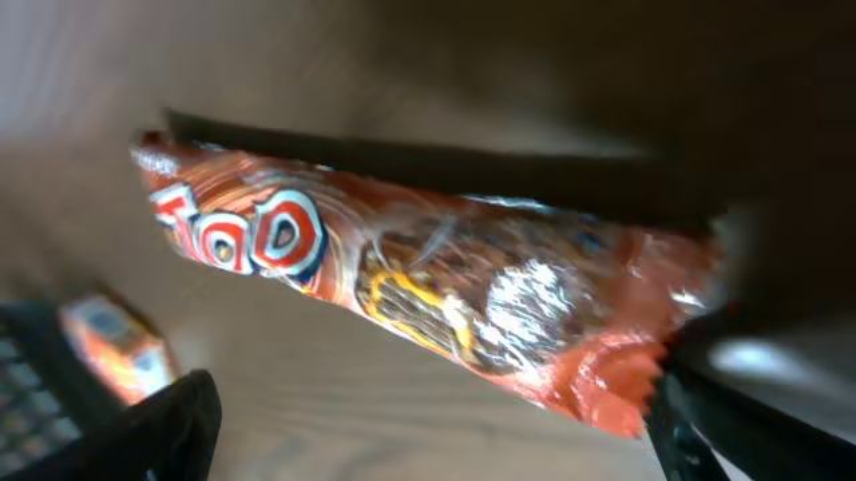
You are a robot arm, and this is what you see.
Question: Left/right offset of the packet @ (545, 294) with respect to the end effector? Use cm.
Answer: right by 2

